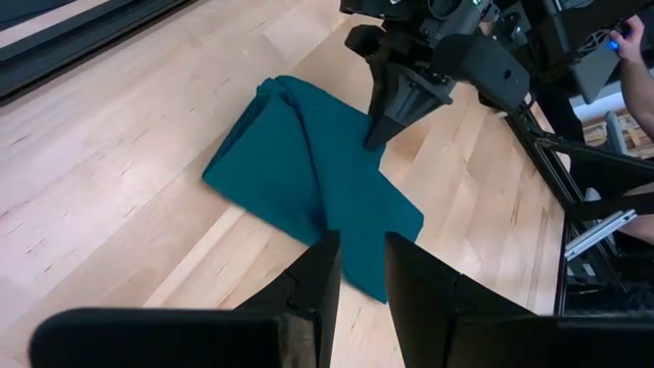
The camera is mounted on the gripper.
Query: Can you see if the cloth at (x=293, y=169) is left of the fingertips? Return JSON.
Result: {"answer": true}
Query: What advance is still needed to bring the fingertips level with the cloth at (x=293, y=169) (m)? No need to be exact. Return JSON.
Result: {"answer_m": 0.20}
